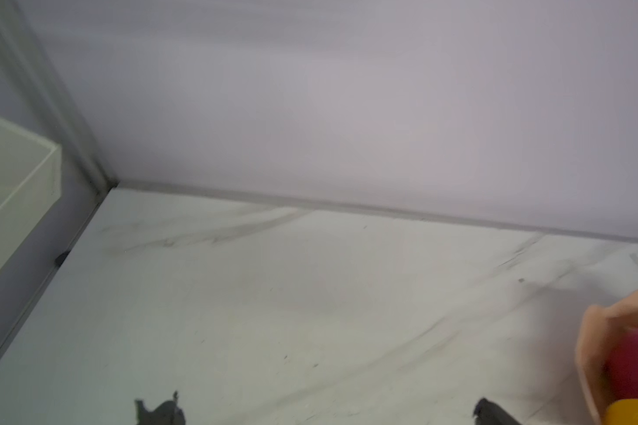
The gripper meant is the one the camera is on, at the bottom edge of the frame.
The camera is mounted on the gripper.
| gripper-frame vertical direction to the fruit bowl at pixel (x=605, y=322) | down |
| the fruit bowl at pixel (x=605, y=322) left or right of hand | right |
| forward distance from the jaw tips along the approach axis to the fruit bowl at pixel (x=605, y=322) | 21.1 cm |
